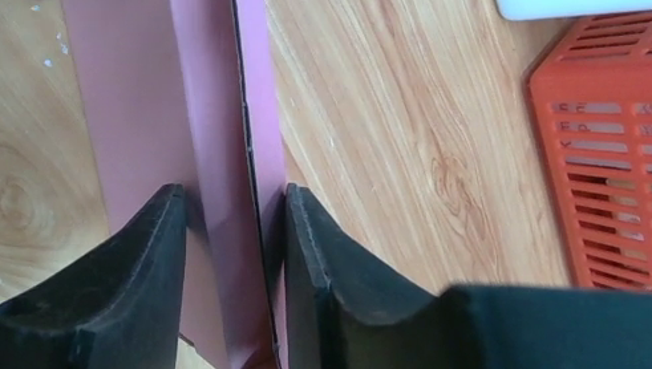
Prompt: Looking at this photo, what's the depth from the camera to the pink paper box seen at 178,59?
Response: 12.5 cm

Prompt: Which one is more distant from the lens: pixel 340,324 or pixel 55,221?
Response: pixel 55,221

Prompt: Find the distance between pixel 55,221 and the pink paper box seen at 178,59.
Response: 9.4 cm

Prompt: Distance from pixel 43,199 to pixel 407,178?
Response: 20.2 cm

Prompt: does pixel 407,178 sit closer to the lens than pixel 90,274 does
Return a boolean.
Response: false

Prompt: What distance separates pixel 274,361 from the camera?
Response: 14.7 cm

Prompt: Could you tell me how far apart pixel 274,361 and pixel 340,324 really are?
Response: 8.5 cm

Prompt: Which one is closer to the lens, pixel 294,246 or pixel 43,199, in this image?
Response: pixel 294,246

